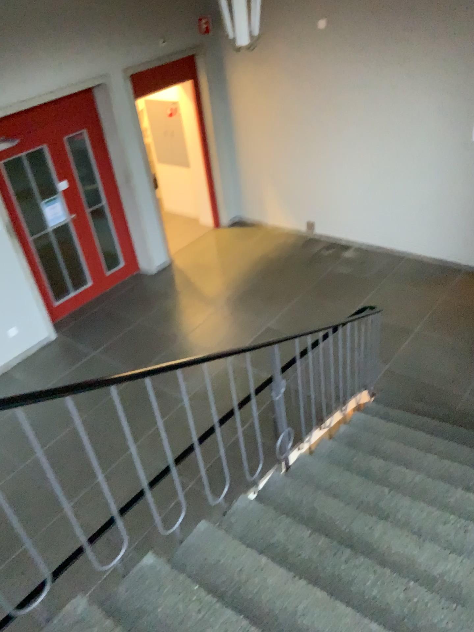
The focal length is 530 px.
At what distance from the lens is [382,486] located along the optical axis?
9.91 ft

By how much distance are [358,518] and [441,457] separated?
111 centimetres

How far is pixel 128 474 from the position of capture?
4.18 meters

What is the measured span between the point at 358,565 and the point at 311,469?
840 mm

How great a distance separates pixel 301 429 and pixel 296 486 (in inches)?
44.8

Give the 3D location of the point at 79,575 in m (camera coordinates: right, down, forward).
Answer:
(-0.85, 1.45, 2.88)

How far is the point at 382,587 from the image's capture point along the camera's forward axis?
2.16 m

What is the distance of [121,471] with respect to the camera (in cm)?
416

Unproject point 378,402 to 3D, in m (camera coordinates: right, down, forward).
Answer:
(1.18, 0.78, 4.40)

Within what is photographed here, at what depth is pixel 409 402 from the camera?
4.43 meters

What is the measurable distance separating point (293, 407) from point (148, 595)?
254 centimetres

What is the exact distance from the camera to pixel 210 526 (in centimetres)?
239

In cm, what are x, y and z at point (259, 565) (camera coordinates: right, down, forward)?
(9, 103, 212)

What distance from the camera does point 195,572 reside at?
217cm

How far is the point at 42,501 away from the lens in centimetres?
388

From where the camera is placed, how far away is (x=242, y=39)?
418 centimetres
